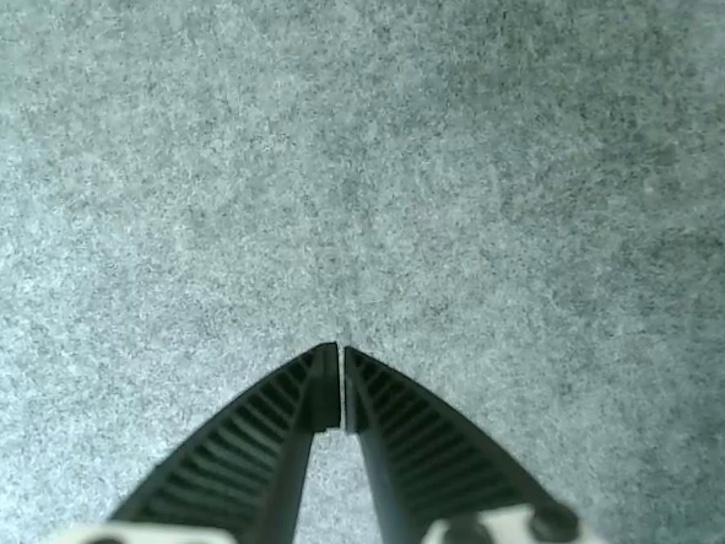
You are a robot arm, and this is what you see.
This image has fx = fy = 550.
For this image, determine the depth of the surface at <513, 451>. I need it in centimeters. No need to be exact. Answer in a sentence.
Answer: The camera sees the surface at <513, 451> at a depth of 25 centimeters.
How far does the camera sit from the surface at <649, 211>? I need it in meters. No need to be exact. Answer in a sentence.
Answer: The surface at <649, 211> is at a depth of 0.22 meters.
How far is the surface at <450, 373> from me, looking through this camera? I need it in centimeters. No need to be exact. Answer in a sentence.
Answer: In this image, the depth of the surface at <450, 373> is roughly 25 centimeters.
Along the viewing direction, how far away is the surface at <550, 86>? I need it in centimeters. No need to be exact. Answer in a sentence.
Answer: The camera sees the surface at <550, 86> at a depth of 22 centimeters.
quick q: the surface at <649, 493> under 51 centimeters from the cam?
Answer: Yes
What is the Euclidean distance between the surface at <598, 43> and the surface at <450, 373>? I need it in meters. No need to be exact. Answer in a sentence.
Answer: The real-world distance between the surface at <598, 43> and the surface at <450, 373> is approximately 0.15 meters.
